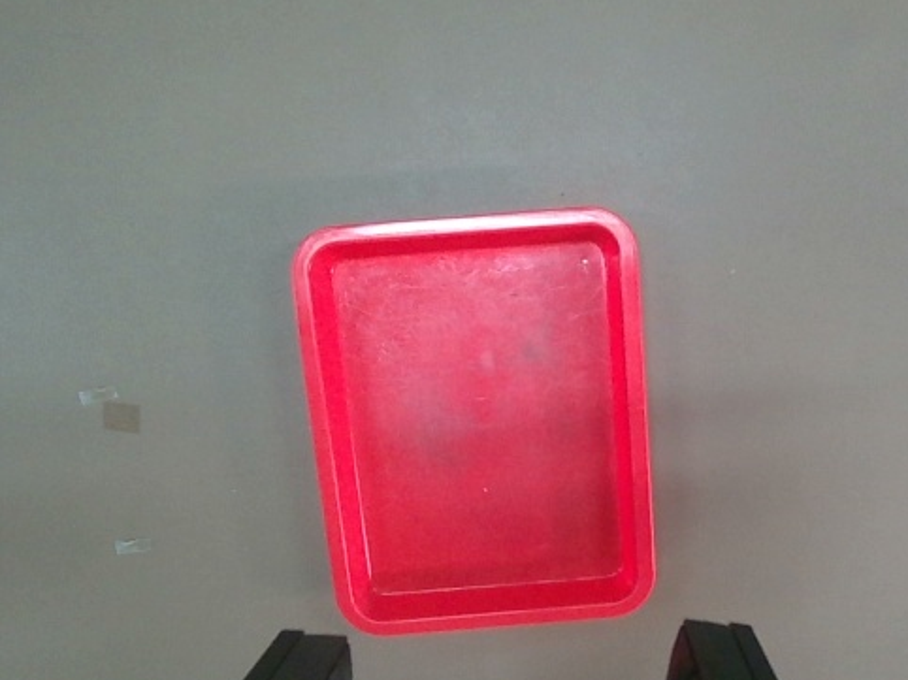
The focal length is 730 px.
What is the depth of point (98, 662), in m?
0.636
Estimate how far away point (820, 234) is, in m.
0.584
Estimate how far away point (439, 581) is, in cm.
62.8
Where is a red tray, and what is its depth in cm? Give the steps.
Location: (471, 345)
Endpoints: (461, 219), (495, 625)
Size in pixels = √((495 - 461)² + (625 - 219)²) = 407 px
True size ≈ 32.7 cm
Depth = focal length · true size / size in pixels = 730 · 32.7 / 407 = 58.7 cm
